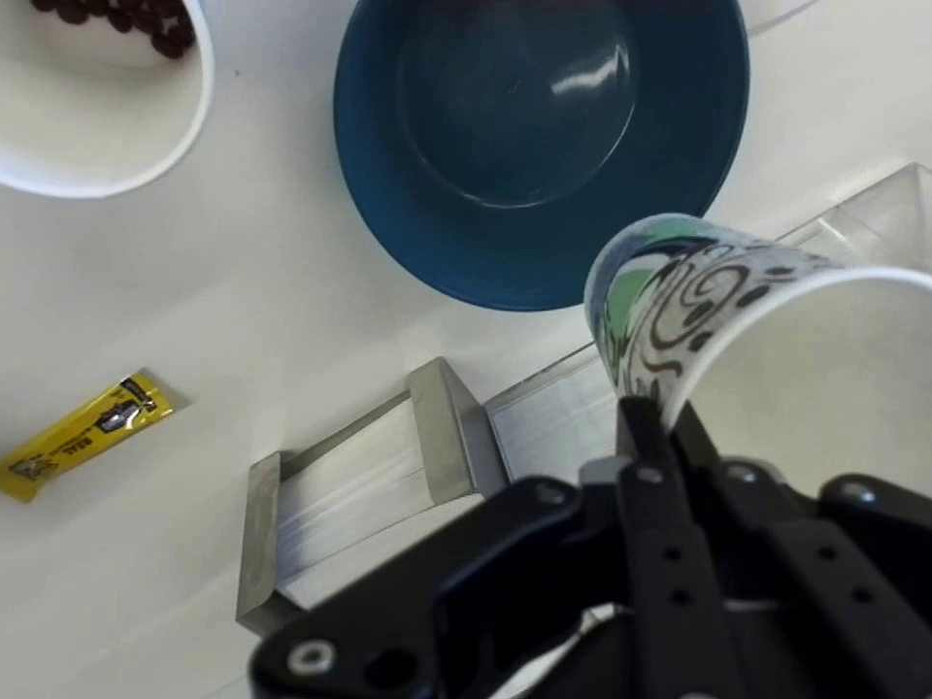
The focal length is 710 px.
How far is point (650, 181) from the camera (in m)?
0.366
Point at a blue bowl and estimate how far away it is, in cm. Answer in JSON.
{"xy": [541, 115], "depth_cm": 36.0}
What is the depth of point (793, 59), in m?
0.379
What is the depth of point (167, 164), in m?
0.215
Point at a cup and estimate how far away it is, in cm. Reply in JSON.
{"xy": [830, 362], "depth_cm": 20.2}
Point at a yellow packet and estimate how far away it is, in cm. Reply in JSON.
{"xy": [131, 406], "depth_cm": 39.1}
